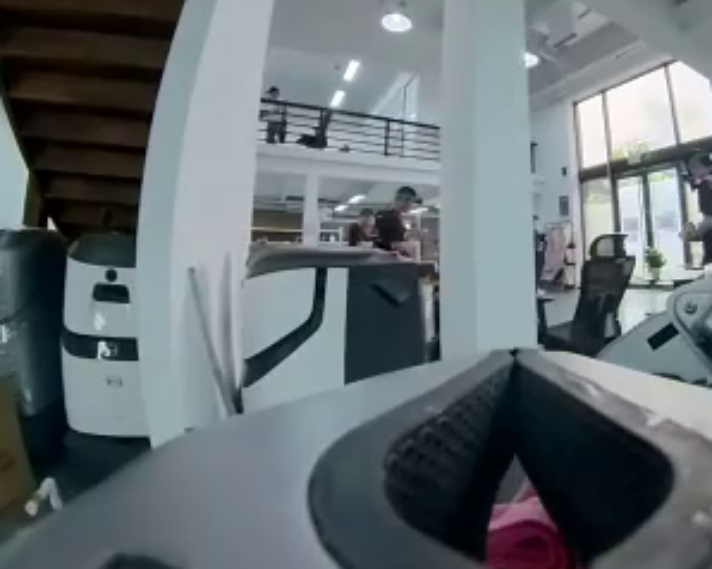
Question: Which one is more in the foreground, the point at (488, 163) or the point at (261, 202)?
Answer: point at (488, 163)

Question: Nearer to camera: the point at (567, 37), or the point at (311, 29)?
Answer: point at (567, 37)

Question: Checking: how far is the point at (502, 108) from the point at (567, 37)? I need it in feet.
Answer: 18.4

